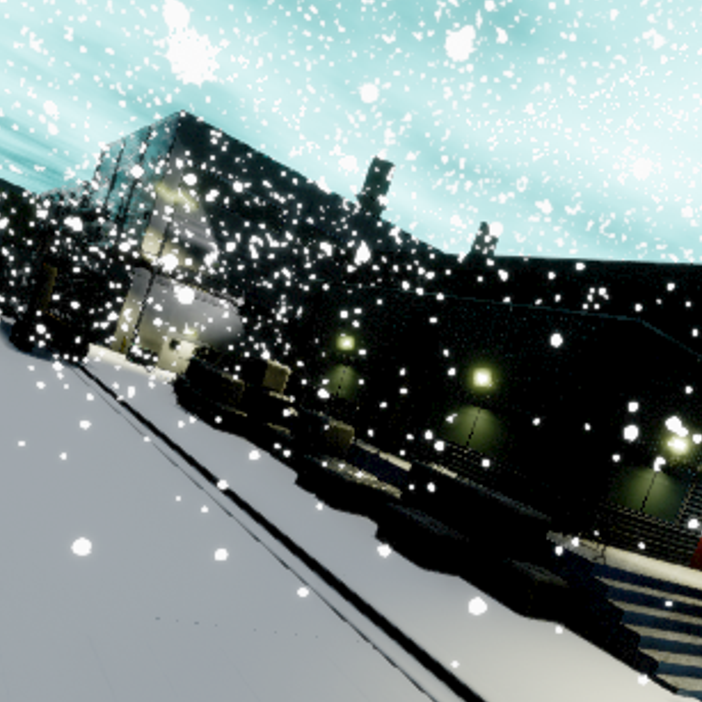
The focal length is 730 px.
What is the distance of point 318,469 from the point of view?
18.7m

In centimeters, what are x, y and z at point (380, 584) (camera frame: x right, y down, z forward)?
(50, 391, 1167)

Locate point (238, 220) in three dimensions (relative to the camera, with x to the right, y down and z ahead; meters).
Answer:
(-6.98, -7.78, 50.86)

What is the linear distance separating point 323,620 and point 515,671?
2.76m

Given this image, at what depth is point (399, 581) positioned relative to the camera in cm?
1224

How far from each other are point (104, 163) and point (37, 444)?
57853mm

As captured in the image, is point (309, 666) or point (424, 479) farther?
point (424, 479)

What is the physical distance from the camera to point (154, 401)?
27.7 m

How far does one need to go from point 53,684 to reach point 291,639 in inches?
131

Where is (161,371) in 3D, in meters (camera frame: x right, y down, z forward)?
(-11.55, 1.75, 47.16)

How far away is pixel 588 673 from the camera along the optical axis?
1029cm

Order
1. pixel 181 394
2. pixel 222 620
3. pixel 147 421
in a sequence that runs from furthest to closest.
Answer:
pixel 181 394 > pixel 147 421 > pixel 222 620

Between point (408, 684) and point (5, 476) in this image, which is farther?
point (5, 476)

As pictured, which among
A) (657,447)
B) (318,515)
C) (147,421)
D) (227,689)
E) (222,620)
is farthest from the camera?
(147,421)

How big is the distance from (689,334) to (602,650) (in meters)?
15.4

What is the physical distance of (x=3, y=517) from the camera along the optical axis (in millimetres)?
9858

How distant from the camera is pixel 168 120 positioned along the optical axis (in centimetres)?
5188

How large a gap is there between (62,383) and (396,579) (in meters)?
17.5

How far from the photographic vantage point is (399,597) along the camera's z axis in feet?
36.7

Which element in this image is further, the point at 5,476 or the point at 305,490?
the point at 305,490

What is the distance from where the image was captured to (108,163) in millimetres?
66659

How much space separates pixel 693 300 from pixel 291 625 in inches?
816

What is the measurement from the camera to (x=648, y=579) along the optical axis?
13.7 m
